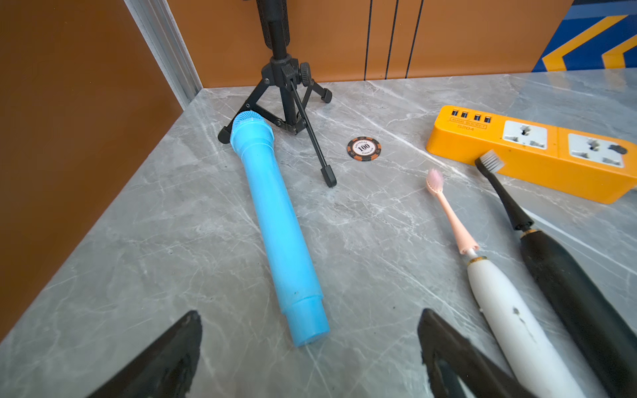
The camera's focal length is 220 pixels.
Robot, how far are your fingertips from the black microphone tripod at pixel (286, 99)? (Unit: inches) About 8.6 in
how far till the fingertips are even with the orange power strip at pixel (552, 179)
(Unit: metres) About 0.129 m
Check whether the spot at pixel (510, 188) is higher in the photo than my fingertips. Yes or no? Yes
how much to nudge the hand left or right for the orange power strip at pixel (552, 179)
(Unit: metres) Right: 0.224 m
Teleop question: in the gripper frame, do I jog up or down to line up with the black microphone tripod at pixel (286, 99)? Up
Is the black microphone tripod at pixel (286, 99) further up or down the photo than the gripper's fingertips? Up
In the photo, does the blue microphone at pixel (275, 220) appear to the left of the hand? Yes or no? Yes
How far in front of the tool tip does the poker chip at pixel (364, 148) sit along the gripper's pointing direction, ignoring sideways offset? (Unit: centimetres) About 20.2 cm
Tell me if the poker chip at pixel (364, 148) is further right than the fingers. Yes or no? Yes
